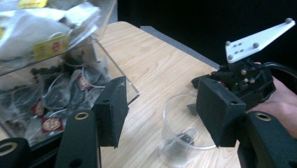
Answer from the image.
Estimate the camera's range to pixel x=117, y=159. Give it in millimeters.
It's about 211 millimeters away.
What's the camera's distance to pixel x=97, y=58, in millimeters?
That's 208 millimeters.
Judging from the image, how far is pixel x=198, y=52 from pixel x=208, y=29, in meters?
Close to 0.202 meters.
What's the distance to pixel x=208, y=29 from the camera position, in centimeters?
109.6 centimeters or so.
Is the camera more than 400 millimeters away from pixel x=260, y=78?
No.
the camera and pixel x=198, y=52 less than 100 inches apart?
Yes.
